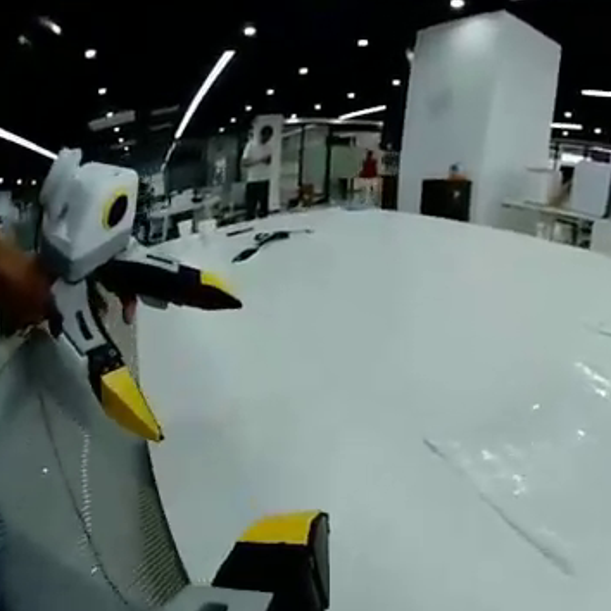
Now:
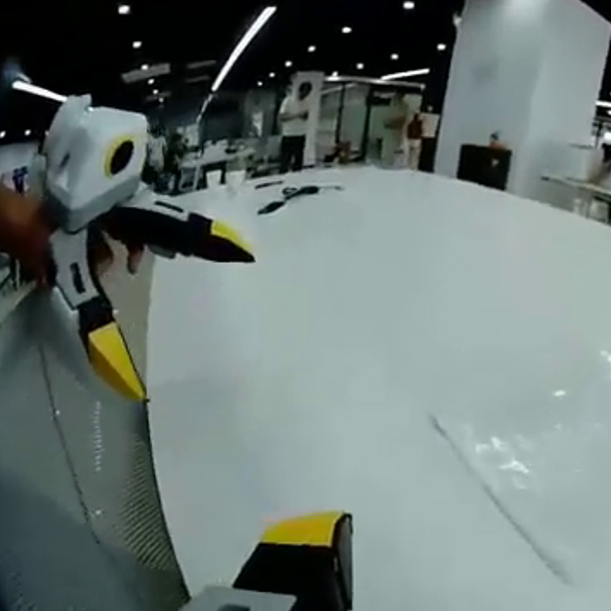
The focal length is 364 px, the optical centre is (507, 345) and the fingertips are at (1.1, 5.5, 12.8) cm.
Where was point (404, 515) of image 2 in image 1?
[406, 526]
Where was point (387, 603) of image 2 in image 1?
[387, 610]
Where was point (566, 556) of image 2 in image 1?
[567, 552]
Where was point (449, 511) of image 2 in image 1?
[449, 520]
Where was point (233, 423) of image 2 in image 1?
[234, 456]
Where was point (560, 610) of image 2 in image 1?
[563, 604]
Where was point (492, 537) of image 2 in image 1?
[494, 540]
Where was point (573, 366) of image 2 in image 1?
[552, 380]
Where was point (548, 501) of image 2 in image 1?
[542, 503]
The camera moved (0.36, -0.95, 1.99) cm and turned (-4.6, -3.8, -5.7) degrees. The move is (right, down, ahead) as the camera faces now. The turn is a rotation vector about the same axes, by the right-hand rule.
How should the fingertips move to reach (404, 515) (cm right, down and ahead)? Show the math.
In image 1: (406, 526)
Lens distortion: too large to triangulate
Depth by eye ≈ 20.7 cm
Right of the camera ≈ -6.6 cm
Down from the camera ≈ 10.8 cm
Offset = (right, down, depth) - fingertips = (-6.6, 10.8, 20.7) - (1.1, 5.5, 12.8) = (-7.7, 5.3, 7.9) cm
Would closing now pinch that exact spot? no
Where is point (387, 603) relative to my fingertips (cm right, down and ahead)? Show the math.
In image 1: (387, 610)
Lens distortion: large, but it has little effect on this depth
Without the rotation = (387, 610) rotated by (4.6, 3.8, 5.7) degrees = (396, 552)
Shift in y = 552 - 603 = -51 px
Pixels from centre = 552 - 345 = 207 px
Depth = (focal length × move down - pixels from centre × move ahead) / shift = (364 × (-0.95) - 207 × 1.99) / (-51) = (-345.8 - 411.93) / (-51) = -757.73 / (-51) = 14.9 cm
Right of the camera ≈ -6.4 cm
Down from the camera ≈ 13.6 cm
Offset = (right, down, depth) - fingertips = (-6.4, 13.6, 14.9) - (1.1, 5.5, 12.8) = (-7.5, 8.1, 2.1) cm
Would closing now pinch that exact spot? no
